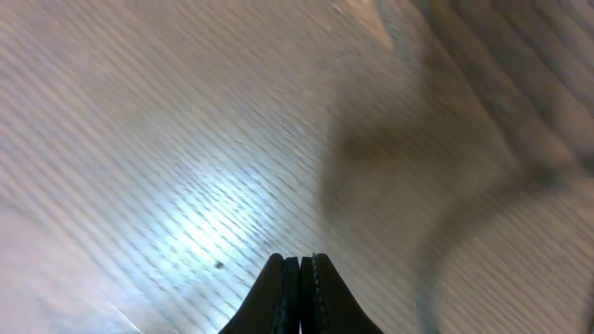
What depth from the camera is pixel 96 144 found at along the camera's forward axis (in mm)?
152

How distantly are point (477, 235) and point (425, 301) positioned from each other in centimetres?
4.2

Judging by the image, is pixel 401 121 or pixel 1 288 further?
pixel 1 288

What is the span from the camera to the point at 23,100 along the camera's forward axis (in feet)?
0.500

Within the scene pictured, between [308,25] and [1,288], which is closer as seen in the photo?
[308,25]

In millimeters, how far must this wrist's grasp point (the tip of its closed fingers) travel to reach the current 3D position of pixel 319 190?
57

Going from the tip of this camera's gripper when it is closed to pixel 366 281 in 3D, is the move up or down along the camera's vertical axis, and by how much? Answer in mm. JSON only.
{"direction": "down", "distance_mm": 23}

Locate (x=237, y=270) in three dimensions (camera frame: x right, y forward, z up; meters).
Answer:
(-0.032, 0.154, -0.053)

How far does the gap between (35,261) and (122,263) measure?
49mm

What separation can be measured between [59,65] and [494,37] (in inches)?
8.22

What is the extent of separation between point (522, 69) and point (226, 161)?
14.4 centimetres

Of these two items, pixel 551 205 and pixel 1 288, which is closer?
pixel 551 205

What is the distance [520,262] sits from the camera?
0.472 feet

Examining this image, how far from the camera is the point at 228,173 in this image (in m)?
0.149

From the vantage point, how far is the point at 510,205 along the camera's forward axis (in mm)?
142

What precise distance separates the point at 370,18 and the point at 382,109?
4.2 centimetres

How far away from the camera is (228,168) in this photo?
14.9 cm

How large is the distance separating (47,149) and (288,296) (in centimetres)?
15.6

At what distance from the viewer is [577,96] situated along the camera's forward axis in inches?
5.32

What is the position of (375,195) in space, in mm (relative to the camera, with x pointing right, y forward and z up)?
(37, 145, -13)

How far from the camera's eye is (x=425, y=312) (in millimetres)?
149

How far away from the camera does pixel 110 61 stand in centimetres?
14.7

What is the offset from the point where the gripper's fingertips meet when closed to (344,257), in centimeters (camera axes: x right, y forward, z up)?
(2.3, 5.4, -1.1)

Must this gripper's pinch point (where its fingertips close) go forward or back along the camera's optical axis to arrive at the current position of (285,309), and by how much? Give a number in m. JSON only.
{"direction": "back", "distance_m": 0.024}

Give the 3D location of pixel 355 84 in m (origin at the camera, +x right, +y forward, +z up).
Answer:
(0.026, 0.141, 0.039)
